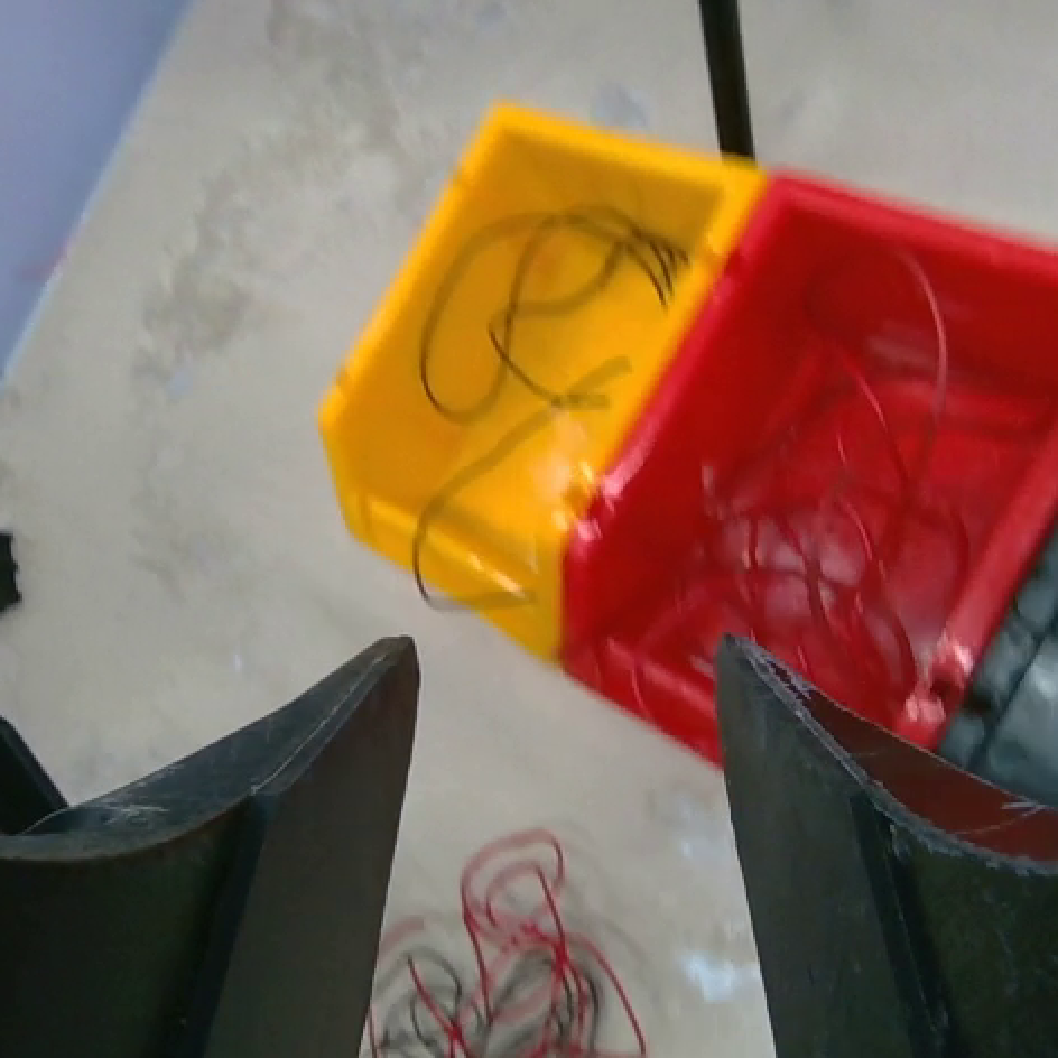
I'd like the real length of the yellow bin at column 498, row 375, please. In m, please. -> 0.178 m.
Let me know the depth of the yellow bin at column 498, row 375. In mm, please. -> Its depth is about 391 mm.
